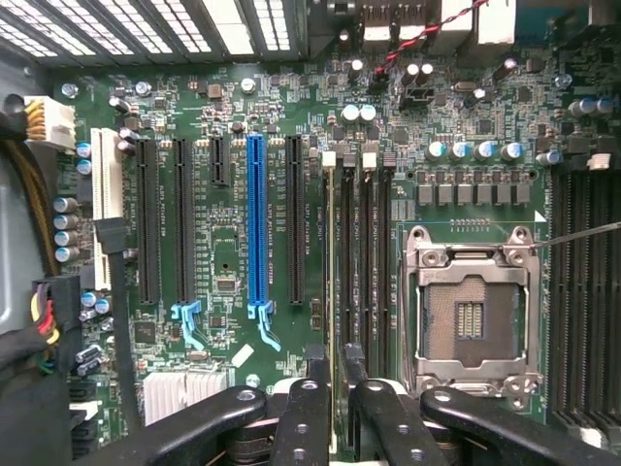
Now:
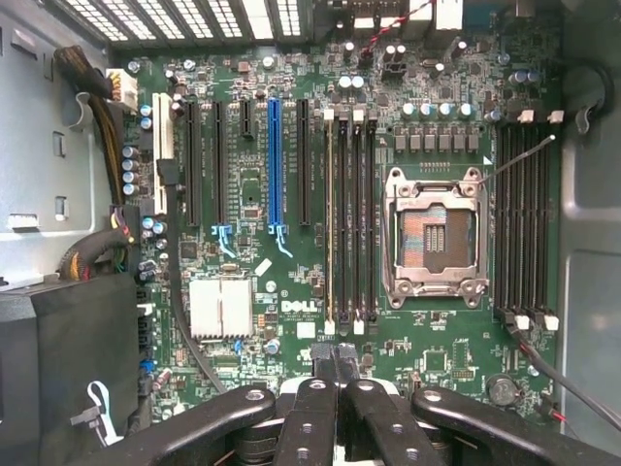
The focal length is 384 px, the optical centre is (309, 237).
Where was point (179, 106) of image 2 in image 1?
[127, 144]
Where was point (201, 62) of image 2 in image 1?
[159, 85]
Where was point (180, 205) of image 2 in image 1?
[133, 273]
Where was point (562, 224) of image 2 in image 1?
out of view
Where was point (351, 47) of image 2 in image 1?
[359, 65]
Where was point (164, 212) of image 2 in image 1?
[108, 287]
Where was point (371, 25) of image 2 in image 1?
[386, 37]
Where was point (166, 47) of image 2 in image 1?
[112, 64]
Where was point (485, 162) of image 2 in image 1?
[537, 219]
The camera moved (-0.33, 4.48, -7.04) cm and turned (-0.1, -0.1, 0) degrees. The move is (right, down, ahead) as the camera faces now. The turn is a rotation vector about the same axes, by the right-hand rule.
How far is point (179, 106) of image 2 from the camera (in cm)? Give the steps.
Same point in image 1: (127, 144)
Lens distortion: small
Without the rotation = (127, 144) rotated by (0.1, 0.1, 0) degrees = (128, 143)
Disparity in x = 128 − 179 = -51 px
Pixels from centre = 128 − 309 = -181 px
Depth = (focal length × move right − pixels from centre × move ahead) / disparity = (384 × (-0.33) − (-181) × (-7.04)) / (-51) = (-126.72 − 1274.24) / (-51) = -1400.96 / (-51) = 27.5 cm
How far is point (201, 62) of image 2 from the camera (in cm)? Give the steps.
Same point in image 1: (159, 85)
Lens distortion: small
Without the rotation = (159, 85) rotated by (0.1, 0.1, 0) degrees = (160, 84)
Disparity in x = 160 − 201 = -41 px
Pixels from centre = 160 − 309 = -149 px
Depth = (focal length × move right − pixels from centre × move ahead) / disparity = (384 × (-0.33) − (-149) × (-7.04)) / (-41) = (-126.72 − 1048.96) / (-41) = -1175.68 / (-41) = 28.7 cm
